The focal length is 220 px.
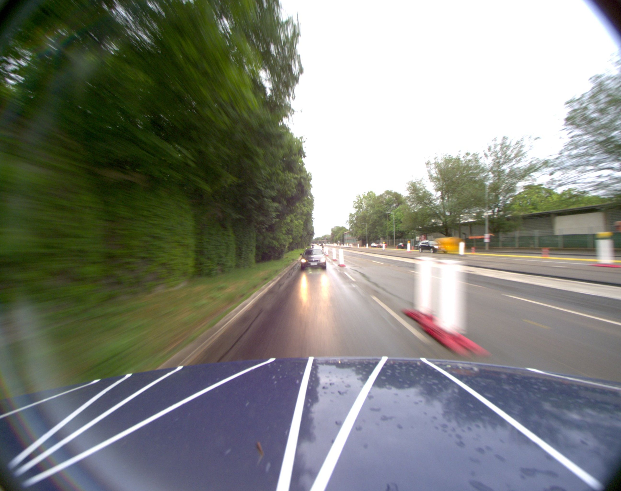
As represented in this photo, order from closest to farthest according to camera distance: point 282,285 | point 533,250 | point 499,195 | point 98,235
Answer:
point 98,235
point 282,285
point 533,250
point 499,195

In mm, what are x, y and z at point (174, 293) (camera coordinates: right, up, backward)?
(-5073, -1667, -8056)

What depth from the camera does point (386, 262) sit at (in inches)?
777

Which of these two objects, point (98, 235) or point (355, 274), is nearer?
point (98, 235)

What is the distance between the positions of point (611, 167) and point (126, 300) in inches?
1413

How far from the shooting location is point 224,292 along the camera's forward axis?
7.35m

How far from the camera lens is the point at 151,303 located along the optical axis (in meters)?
6.21

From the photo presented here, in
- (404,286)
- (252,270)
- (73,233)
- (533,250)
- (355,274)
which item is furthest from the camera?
(533,250)

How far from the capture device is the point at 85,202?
4995 mm

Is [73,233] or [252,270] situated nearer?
[73,233]

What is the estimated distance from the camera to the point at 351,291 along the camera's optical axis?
8.30 metres

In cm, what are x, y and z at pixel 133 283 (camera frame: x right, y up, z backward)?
(-556, -111, -680)

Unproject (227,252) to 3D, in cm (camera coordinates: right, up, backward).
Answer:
(-497, -26, -1283)

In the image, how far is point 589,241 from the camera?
21347 mm

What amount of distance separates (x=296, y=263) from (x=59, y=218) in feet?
55.9

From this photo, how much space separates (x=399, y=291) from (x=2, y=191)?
856 centimetres

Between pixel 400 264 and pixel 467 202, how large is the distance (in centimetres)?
2194

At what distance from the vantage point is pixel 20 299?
354cm

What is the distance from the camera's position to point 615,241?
19442 mm

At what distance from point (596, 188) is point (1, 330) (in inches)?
1324

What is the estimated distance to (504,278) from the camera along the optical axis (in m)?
9.92

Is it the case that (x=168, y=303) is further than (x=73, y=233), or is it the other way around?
(x=168, y=303)

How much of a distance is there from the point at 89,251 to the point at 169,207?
3.27 meters
